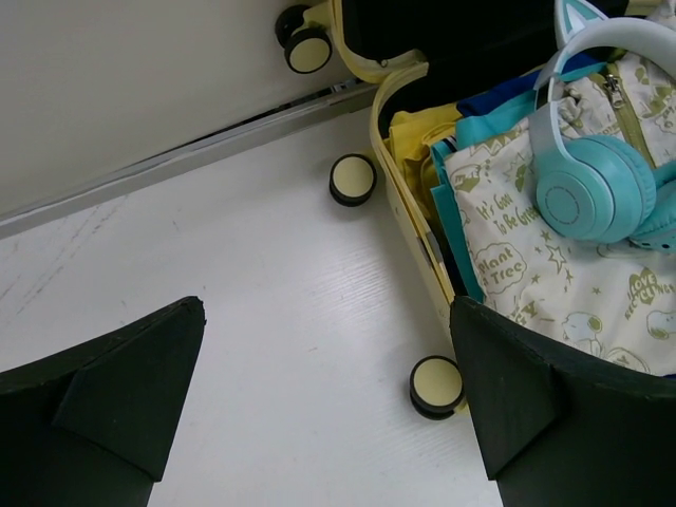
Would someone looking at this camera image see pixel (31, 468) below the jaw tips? yes
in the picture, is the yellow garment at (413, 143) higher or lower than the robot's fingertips higher
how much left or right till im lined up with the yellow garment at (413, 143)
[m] right: 0.081 m
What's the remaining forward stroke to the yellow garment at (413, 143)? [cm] 27.7 cm
